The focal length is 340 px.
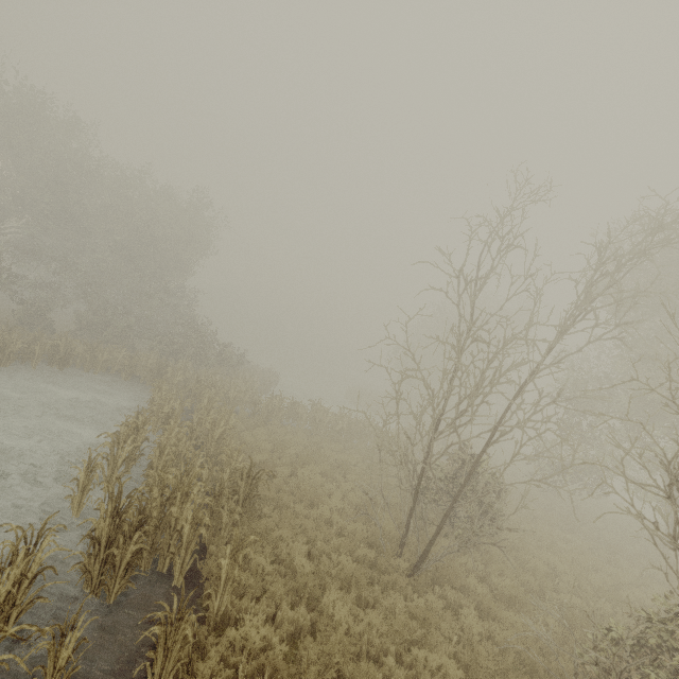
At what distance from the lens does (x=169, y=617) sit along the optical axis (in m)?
4.41

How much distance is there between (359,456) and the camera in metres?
17.1

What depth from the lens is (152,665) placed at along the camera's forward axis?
4.91 meters

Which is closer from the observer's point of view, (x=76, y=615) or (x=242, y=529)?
(x=76, y=615)

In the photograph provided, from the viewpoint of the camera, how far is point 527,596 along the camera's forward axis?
336 inches

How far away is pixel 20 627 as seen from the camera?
3.23m

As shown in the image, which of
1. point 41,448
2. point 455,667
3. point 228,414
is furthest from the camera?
point 228,414

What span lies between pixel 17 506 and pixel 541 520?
1930 cm

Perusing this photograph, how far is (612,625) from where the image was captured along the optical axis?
6633 mm

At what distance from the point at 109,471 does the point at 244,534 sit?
3.89 meters

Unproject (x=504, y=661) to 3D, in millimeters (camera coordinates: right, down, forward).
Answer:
(3090, 6031, 6359)

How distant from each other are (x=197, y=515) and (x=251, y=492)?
214 centimetres

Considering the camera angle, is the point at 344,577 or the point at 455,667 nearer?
the point at 455,667

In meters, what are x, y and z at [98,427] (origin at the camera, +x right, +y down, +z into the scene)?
(-9.10, 3.30, 12.80)

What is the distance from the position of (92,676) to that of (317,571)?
4.18m

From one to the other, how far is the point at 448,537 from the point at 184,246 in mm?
30103

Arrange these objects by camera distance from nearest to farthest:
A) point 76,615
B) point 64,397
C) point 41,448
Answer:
point 76,615
point 41,448
point 64,397

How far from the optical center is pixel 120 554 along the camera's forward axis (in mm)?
5699

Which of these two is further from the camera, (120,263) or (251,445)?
(120,263)

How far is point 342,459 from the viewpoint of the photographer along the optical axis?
53.7ft

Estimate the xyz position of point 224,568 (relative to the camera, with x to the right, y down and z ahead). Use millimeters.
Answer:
(-1987, 3946, 5859)
